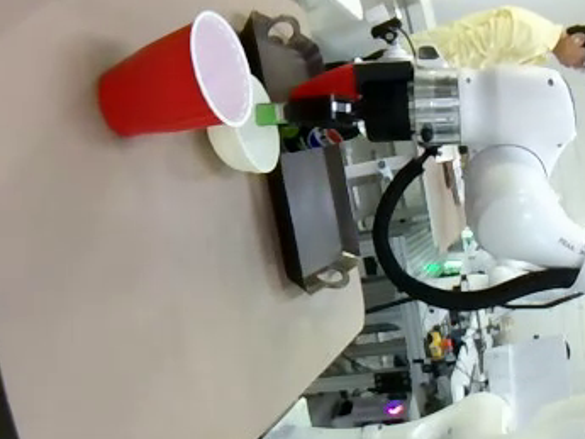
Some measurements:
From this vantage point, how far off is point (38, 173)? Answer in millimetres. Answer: That's 447 mm.
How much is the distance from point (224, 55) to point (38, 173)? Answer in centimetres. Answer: Close to 18.1 cm.
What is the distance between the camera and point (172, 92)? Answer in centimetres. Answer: 47.0 cm, roughly.
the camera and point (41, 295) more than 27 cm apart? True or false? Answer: True
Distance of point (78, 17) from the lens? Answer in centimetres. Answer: Around 52.2 cm.
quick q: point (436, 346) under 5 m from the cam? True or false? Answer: True
